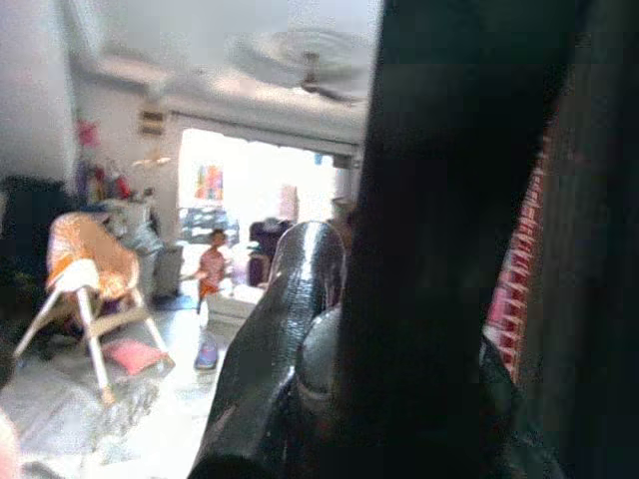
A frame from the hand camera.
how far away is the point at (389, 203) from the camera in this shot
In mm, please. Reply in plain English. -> Roughly 57 millimeters.
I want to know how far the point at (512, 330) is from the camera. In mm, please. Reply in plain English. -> 522 millimeters or so.
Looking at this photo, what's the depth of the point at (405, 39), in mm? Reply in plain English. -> Close to 54 millimeters.
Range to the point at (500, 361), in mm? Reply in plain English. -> Depth: 68 millimeters.
